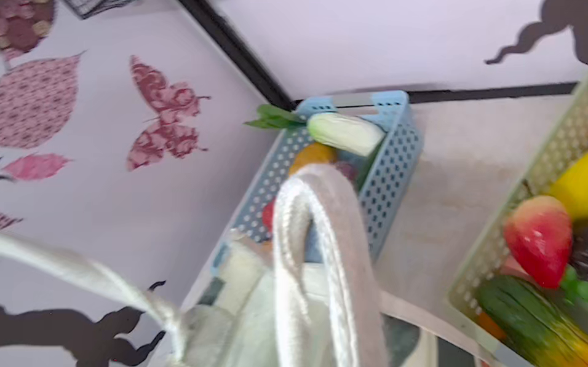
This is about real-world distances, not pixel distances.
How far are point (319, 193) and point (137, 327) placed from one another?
0.748 metres

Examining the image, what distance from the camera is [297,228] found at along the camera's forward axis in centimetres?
12.5

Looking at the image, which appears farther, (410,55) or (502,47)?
(410,55)

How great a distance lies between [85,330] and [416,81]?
646 millimetres

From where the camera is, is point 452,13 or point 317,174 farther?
point 452,13

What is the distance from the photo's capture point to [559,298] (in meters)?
0.340

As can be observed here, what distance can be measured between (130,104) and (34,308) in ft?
1.039

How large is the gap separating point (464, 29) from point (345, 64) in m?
0.235

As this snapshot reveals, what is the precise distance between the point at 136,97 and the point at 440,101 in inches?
19.52

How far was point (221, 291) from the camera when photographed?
0.302 m

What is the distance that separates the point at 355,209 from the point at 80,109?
68.5 centimetres

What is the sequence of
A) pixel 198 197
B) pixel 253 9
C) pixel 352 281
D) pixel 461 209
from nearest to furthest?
pixel 352 281, pixel 461 209, pixel 253 9, pixel 198 197

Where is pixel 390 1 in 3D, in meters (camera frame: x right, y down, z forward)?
(0.140, -0.241, 0.572)

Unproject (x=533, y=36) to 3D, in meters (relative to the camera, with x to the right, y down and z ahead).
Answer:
(0.310, -0.179, 0.488)

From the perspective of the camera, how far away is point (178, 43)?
0.781m

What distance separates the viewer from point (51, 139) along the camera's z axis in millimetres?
678

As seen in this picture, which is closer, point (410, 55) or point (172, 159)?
point (410, 55)

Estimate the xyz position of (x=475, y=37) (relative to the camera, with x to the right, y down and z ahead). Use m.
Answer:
(0.251, -0.190, 0.537)

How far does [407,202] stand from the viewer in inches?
21.30

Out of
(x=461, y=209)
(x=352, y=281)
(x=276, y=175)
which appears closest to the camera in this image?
(x=352, y=281)

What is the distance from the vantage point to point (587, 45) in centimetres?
45.2

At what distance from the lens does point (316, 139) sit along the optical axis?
0.648 metres
